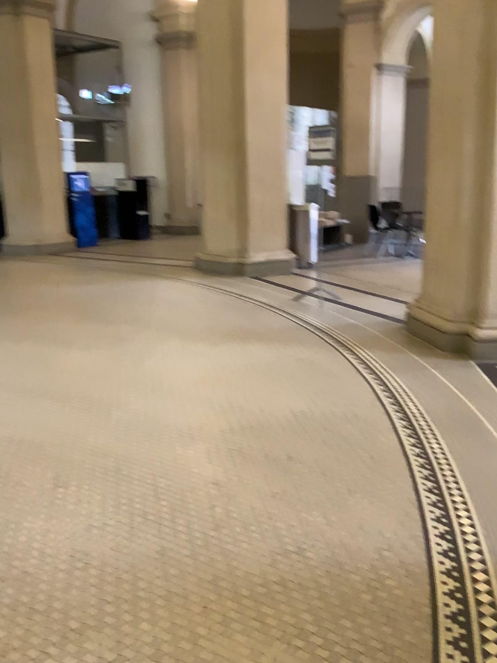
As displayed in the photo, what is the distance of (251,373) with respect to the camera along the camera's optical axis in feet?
15.1

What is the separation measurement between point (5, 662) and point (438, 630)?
1.29 meters

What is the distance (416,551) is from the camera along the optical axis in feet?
8.20

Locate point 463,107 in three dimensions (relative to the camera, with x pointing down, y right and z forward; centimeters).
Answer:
(-161, 156, 484)

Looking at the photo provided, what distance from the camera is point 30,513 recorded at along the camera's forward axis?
282 cm

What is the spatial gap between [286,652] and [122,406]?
89.1 inches

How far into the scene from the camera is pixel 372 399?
4.09 metres

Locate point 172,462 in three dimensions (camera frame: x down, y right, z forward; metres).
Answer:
(0.63, -0.37, 3.28)

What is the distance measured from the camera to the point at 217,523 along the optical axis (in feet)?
8.96

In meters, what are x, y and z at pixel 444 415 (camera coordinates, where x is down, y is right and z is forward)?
(0.47, 1.10, 3.82)

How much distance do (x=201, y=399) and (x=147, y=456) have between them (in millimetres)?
834

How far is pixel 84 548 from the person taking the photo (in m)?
2.56

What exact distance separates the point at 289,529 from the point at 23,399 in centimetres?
218

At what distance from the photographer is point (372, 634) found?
2082 mm

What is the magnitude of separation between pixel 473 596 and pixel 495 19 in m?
3.83

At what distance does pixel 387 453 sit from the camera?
334 cm

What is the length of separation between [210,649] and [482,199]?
3762mm

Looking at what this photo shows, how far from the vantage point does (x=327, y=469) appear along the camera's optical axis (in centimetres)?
319
